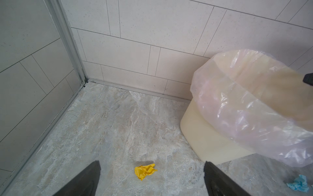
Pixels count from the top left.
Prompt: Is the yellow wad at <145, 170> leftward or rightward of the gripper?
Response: left

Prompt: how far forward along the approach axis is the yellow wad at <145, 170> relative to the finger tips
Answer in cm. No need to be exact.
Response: 14 cm

